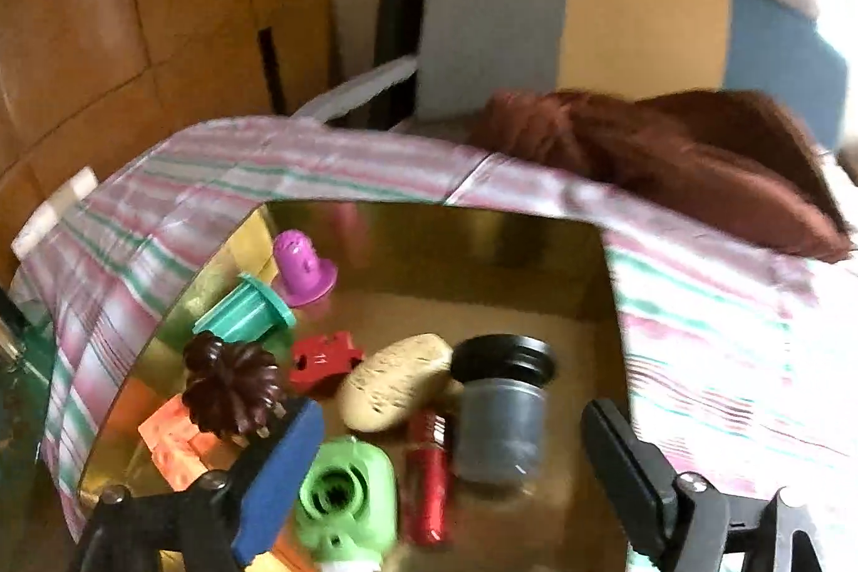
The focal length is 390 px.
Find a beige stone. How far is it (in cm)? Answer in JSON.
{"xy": [395, 381], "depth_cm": 19.9}
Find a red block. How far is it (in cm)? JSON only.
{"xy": [323, 359], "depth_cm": 21.9}
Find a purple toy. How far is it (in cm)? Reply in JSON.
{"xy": [301, 269], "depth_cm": 26.0}
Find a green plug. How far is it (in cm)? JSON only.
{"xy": [345, 497], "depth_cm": 15.2}
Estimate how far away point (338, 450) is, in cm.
16.1
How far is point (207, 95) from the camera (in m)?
0.812
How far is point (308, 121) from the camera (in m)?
0.623
